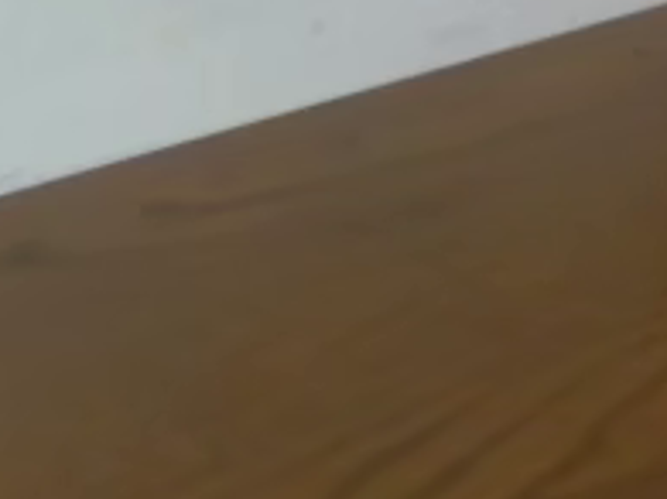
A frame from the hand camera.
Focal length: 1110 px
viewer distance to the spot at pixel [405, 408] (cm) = 40.7
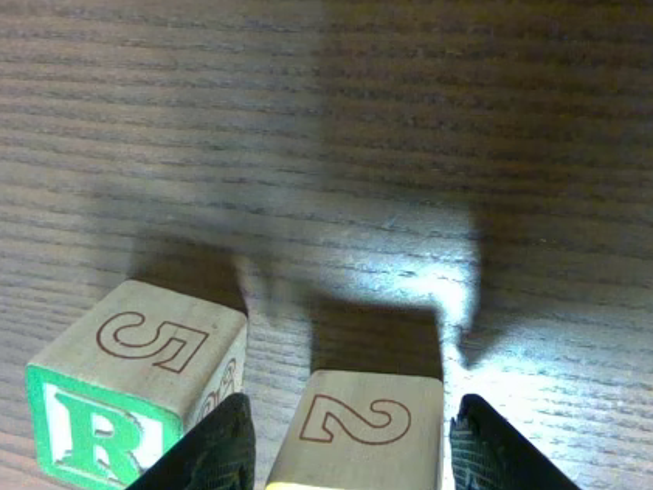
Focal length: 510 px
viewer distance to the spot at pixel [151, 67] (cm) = 9.1
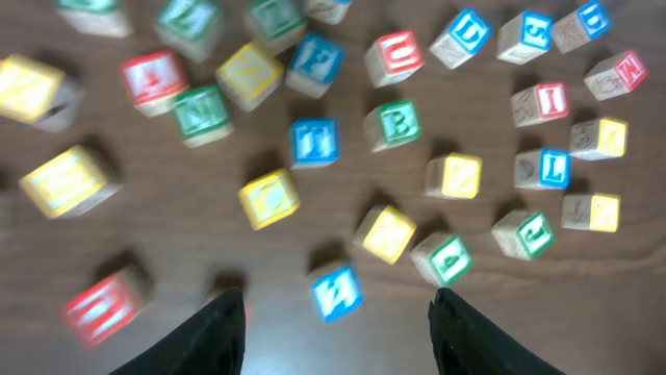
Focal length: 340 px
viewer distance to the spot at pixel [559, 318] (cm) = 32.0
